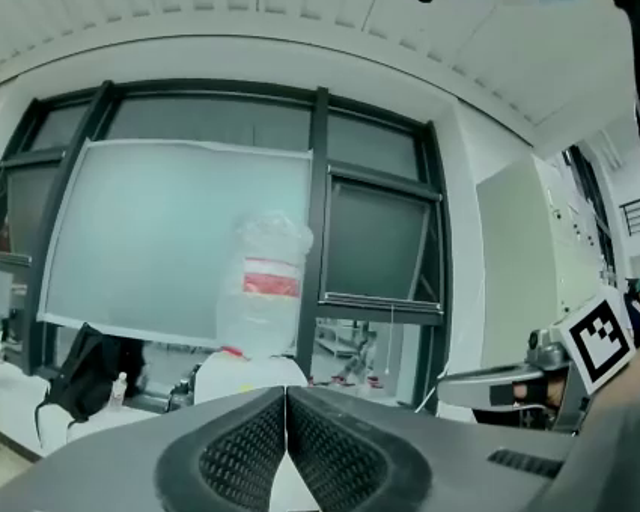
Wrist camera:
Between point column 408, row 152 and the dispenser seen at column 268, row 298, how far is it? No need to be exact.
1.78m

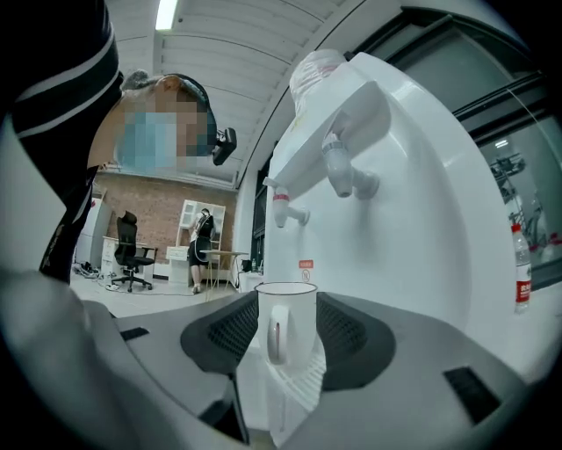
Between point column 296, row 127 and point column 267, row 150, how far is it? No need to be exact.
2.71m

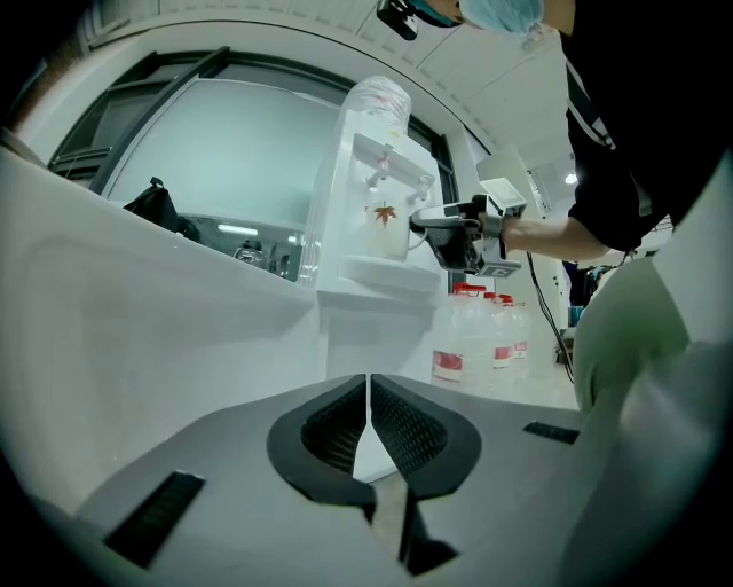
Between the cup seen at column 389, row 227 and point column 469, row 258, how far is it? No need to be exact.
0.14m

